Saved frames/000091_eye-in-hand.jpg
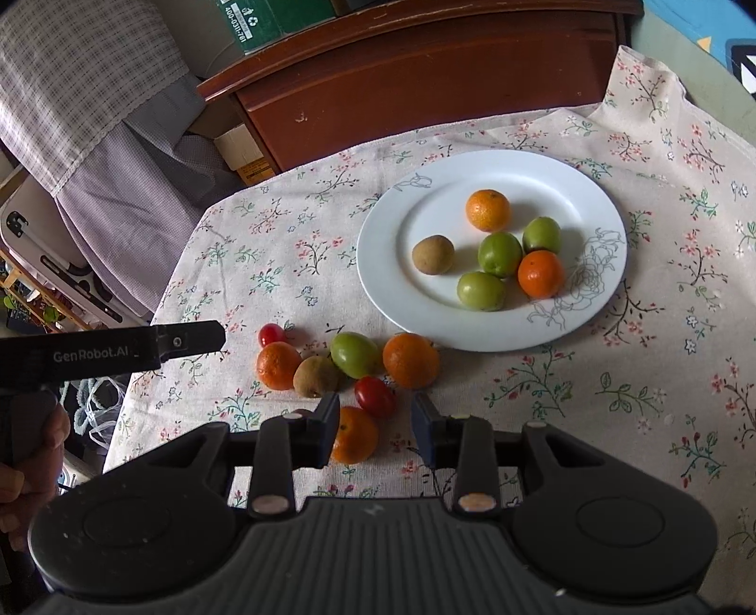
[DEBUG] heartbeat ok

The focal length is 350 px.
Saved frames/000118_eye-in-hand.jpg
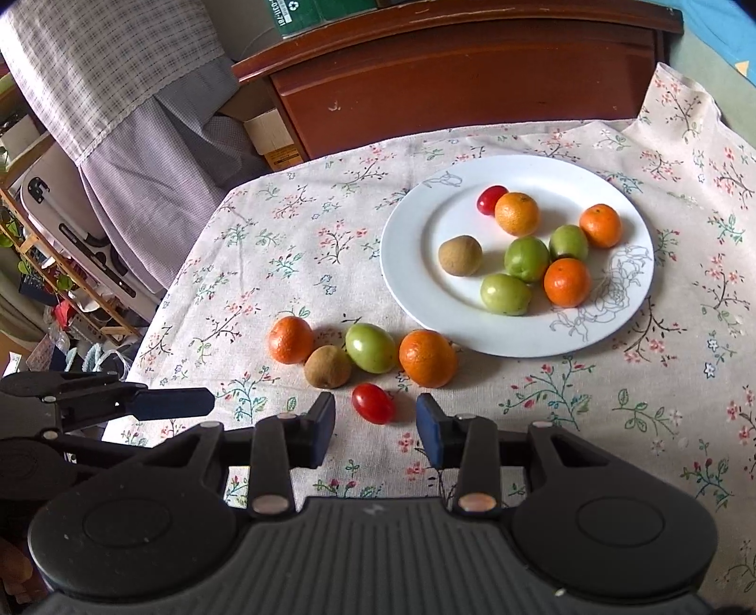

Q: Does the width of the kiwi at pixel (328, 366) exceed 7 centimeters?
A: no
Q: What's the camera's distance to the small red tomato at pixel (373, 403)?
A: 18.3 centimeters
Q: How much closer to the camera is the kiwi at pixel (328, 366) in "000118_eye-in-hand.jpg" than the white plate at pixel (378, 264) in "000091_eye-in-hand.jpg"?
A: 4.9 centimeters
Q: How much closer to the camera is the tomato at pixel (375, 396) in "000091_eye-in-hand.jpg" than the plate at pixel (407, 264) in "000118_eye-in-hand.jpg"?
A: 5.0 centimeters
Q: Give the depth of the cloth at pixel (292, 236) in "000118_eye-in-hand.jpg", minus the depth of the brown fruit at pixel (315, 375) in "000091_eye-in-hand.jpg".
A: 12.4 centimeters
